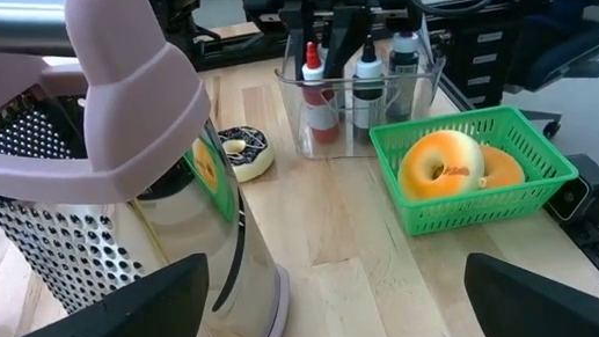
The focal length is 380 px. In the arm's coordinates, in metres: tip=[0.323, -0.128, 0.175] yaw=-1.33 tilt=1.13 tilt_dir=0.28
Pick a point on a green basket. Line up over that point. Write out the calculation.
Green basket: pixel (475, 163)
Spot straight below the gripper: below the image
Gap right in the image ≈ 0.123 m
Gap up in the image ≈ 0.183 m
Image right, in the arm's axes = (cos(yaw), sin(yaw)) = (cos(-1.33), sin(-1.33)) = (0.238, -0.971)
Image up, in the arm's axes = (-sin(yaw), cos(yaw)) = (0.971, 0.238)
Move = gap right × image right + gap up × image up = 0.123 × (0.238, -0.971) + 0.183 × (0.971, 0.238) = (0.207, -0.076) m
Target = tip + move = (0.323, -0.128) + (0.207, -0.076) = (0.530, -0.204) m
Distance to move = √(0.207² + (-0.076)²) = 0.221 m
Lined up to begin with (within 0.02 m)? 0.221 ≥ 0.02, so no
